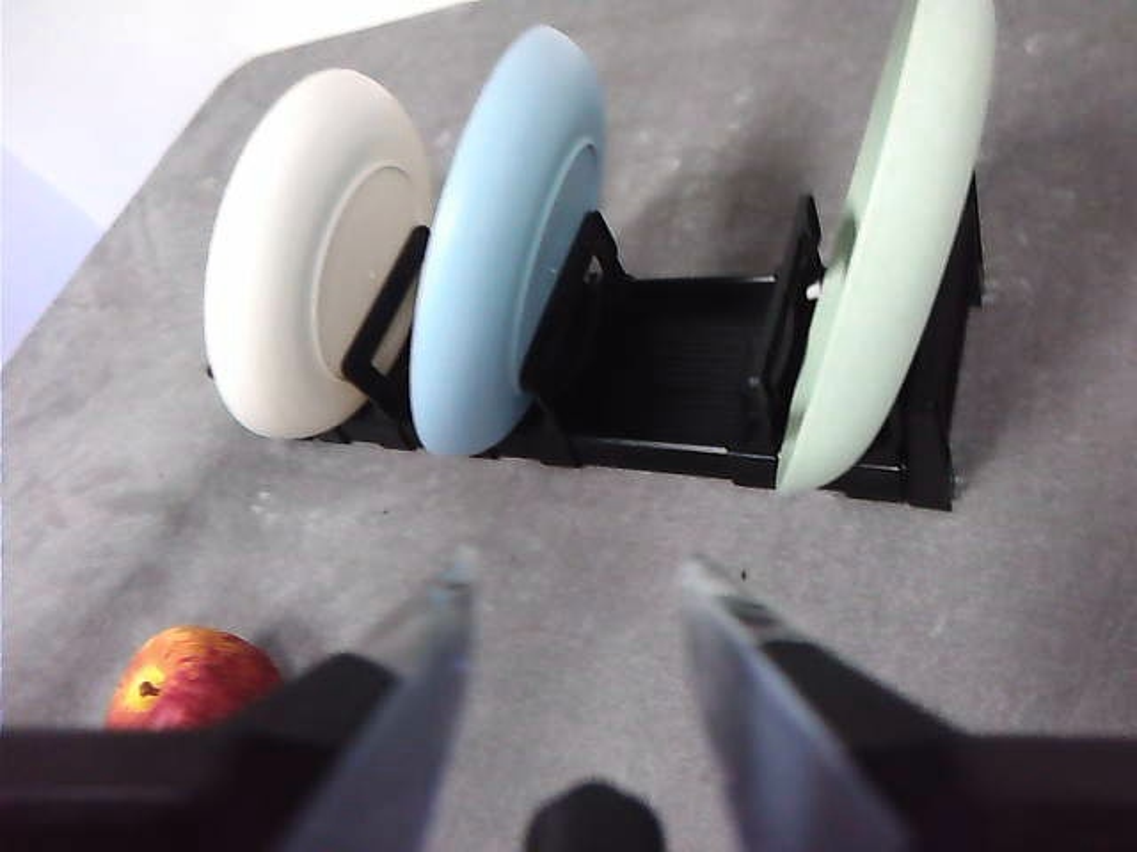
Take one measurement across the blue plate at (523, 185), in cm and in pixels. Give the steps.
True size ≈ 17.7 cm
Edges: (436, 451), (572, 43)
Apparent size = √((572 - 436)² + (451 - 43)²) = 430 px
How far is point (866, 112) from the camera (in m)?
0.47
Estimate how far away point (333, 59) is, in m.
0.83
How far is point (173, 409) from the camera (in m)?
0.61
